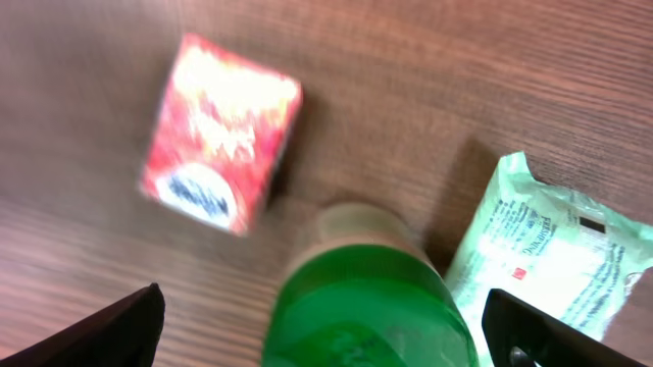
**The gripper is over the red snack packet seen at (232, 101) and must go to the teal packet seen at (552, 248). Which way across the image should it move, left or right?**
right

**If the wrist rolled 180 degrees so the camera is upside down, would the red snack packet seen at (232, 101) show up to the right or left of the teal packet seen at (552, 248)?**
right

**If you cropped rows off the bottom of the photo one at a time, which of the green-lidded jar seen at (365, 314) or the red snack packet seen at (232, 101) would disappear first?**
the green-lidded jar

